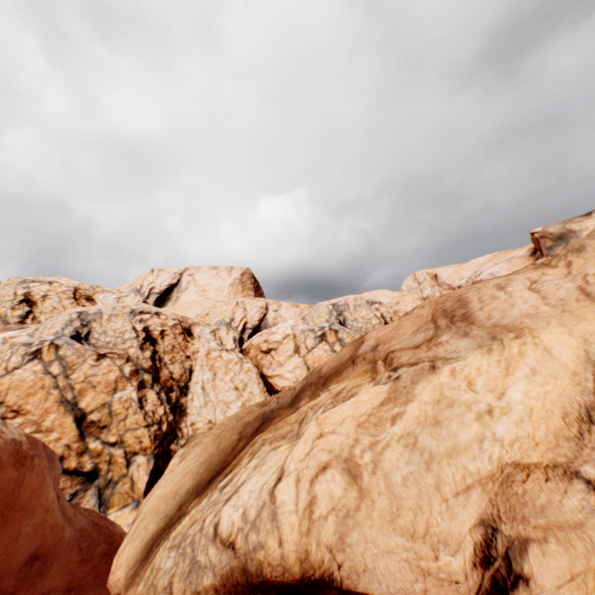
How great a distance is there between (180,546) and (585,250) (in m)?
12.1

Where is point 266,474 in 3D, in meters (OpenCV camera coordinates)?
(-0.54, 3.10, 5.20)

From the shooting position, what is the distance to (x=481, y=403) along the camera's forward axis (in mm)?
4000

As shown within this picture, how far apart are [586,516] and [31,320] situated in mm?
78183

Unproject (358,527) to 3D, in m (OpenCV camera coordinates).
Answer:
(0.72, 2.70, 3.49)

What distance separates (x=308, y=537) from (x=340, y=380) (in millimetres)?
4612

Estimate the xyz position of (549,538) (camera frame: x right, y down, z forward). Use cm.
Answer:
(306, 292, 360)

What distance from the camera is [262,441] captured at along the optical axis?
24.6 ft

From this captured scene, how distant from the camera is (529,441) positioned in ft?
12.4

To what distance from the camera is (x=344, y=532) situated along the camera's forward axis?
3.48 metres

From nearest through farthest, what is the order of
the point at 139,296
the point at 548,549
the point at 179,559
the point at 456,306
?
1. the point at 548,549
2. the point at 179,559
3. the point at 456,306
4. the point at 139,296

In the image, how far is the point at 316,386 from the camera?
8492 millimetres

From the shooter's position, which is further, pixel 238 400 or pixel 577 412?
pixel 238 400

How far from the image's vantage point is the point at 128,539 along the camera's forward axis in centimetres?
637

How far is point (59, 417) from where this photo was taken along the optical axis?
2317 cm

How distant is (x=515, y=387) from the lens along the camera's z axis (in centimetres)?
410

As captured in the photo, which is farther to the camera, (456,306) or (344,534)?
(456,306)

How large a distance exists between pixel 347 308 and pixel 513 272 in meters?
31.2

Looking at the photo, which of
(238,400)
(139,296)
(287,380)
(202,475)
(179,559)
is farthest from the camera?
(139,296)

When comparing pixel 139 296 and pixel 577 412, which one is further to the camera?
pixel 139 296

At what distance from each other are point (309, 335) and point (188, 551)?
32670 millimetres

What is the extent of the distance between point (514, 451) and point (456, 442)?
70 centimetres

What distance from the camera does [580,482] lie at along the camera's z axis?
3.64 m
